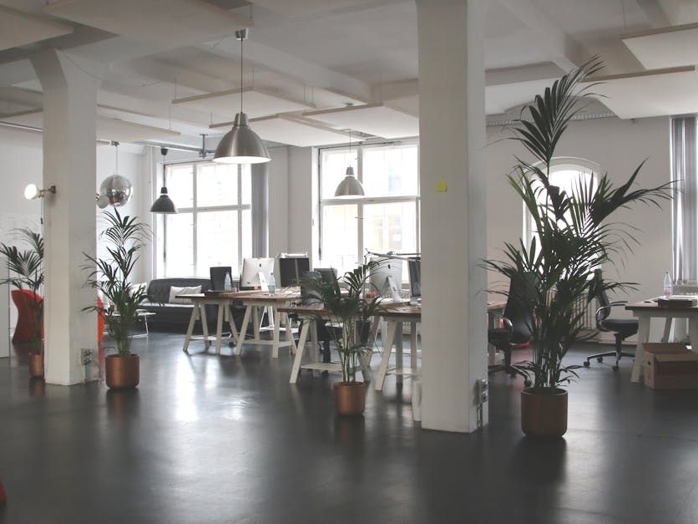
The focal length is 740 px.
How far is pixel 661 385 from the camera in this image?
6.54 metres

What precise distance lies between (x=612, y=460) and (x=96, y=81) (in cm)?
599

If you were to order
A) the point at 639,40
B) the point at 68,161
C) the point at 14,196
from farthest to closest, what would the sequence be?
the point at 14,196
the point at 68,161
the point at 639,40

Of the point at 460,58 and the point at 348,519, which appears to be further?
the point at 460,58

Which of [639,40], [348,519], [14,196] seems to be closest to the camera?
[348,519]

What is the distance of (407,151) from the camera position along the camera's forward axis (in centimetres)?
1221

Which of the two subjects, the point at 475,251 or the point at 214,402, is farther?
the point at 214,402

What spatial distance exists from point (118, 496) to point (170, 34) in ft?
11.7

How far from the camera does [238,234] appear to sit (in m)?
13.9

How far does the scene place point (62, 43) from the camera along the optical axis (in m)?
7.16

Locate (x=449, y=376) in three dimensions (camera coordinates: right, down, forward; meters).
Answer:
(0.70, 0.79, 5.10)

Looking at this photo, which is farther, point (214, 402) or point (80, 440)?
point (214, 402)

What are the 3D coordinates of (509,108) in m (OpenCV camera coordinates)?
(2.33, -2.23, 10.64)

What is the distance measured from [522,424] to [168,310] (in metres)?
8.57

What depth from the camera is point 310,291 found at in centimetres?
732

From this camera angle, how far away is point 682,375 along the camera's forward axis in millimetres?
6555

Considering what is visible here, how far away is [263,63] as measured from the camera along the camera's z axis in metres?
8.10

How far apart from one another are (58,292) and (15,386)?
3.23 ft

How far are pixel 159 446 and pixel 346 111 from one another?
500cm

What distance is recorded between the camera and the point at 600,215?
4.75 meters

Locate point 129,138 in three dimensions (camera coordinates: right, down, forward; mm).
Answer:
(-3021, -1709, 10474)

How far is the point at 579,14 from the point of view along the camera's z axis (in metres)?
6.80

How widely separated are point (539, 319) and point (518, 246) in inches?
244
